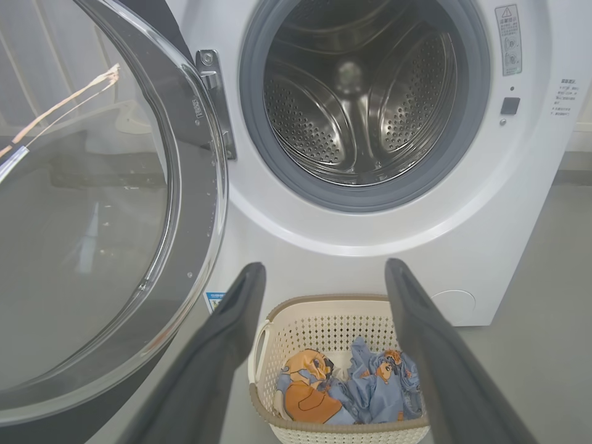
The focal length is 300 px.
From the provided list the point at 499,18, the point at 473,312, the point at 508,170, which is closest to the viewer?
the point at 499,18

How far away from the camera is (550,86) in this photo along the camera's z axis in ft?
1.100

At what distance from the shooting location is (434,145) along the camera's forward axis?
0.427m

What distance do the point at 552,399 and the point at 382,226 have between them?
16.59 inches

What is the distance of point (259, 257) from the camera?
52.0 centimetres

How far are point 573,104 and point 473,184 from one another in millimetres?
159

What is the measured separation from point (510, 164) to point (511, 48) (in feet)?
0.508

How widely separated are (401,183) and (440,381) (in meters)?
0.423

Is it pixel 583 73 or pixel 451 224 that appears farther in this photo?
pixel 451 224

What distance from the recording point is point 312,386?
485mm

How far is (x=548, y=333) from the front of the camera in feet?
1.874

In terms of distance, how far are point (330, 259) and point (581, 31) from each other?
1.475ft

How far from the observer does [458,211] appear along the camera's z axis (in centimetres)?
45.8

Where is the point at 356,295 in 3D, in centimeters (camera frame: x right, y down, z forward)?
(10.9, 13.5, 55.2)

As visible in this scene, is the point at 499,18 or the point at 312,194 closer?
the point at 499,18

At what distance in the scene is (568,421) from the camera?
0.436 metres

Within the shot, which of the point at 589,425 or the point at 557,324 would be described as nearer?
the point at 589,425

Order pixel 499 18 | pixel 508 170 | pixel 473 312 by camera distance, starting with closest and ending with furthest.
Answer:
pixel 499 18 < pixel 508 170 < pixel 473 312

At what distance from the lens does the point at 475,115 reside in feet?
1.246

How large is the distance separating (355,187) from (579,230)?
897 millimetres

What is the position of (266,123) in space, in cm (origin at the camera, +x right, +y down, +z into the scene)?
(-3.9, -13.3, 41.3)

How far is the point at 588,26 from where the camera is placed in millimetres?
295

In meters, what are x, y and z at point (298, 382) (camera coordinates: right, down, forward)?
(0.004, 0.255, 0.493)
